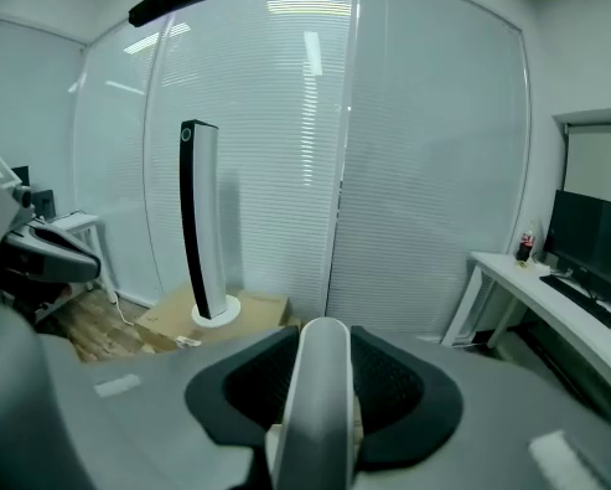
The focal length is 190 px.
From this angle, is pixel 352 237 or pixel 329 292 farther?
pixel 329 292

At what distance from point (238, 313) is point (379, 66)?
1381 mm

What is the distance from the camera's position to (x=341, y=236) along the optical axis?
0.940 meters

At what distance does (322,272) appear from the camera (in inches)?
39.81

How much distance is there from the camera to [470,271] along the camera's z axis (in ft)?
2.980

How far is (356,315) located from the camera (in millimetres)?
1105

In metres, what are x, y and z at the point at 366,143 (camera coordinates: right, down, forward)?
(0.276, -0.472, 0.770)

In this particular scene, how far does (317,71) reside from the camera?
2.215 ft

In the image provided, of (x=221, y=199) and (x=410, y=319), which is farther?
(x=410, y=319)

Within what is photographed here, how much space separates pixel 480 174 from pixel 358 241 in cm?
77.6

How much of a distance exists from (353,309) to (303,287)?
0.343m

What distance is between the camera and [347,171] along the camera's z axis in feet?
2.714

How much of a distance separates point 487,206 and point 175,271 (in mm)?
1963

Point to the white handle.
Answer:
(314,439)

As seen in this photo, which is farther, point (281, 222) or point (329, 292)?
point (329, 292)

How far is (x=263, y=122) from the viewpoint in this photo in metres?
0.790

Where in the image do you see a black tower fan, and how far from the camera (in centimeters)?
[198,227], 67.6 centimeters

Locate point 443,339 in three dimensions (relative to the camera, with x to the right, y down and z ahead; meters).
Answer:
(0.921, 0.661, 1.016)

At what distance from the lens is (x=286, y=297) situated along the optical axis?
3.489 feet

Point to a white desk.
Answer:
(583, 316)
